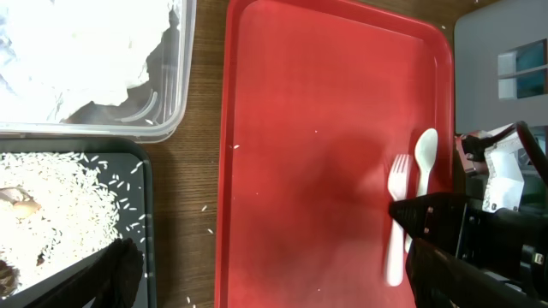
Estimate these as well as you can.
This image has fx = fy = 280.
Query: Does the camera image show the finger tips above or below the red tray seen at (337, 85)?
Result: Below
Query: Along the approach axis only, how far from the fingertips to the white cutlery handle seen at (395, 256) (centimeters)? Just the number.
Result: 17.3
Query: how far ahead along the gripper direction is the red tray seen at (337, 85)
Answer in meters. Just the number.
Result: 0.247
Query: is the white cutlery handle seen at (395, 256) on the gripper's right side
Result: Yep
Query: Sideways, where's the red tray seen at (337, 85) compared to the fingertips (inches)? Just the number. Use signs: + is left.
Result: -2.8
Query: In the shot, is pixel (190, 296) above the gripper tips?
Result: Nope
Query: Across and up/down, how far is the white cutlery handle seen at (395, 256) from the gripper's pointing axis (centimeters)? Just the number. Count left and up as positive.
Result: -14.4, -18.1
